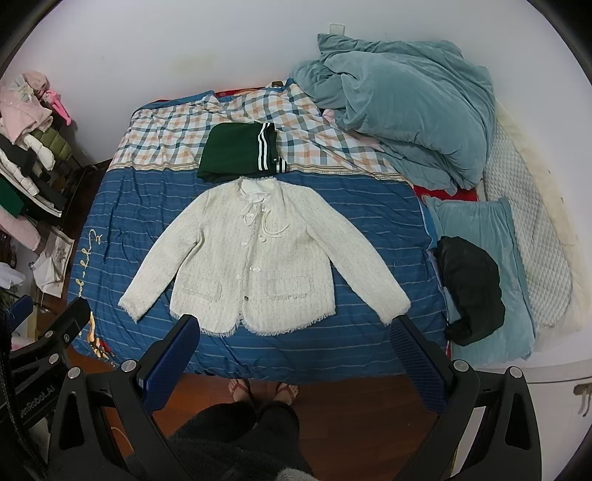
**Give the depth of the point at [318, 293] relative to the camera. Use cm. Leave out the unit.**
65.9

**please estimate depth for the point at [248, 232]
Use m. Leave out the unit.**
0.746

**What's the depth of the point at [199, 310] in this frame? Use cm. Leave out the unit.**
62.8

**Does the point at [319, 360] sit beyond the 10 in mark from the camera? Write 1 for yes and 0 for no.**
1

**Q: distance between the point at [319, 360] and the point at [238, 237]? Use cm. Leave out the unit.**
46.6

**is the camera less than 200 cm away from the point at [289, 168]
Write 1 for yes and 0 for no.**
1

